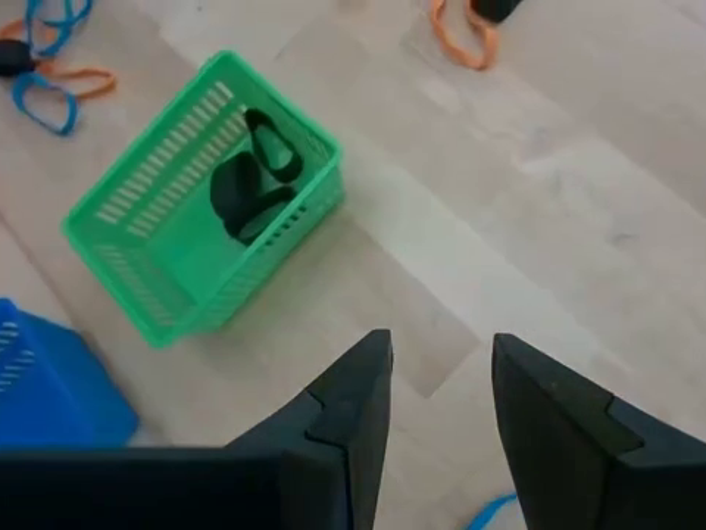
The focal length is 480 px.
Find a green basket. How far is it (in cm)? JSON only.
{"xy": [181, 274], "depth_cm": 32.7}
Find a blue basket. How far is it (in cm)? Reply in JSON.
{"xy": [24, 392], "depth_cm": 33.1}
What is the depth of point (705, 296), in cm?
26.1
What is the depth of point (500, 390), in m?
0.097
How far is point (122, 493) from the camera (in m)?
0.035
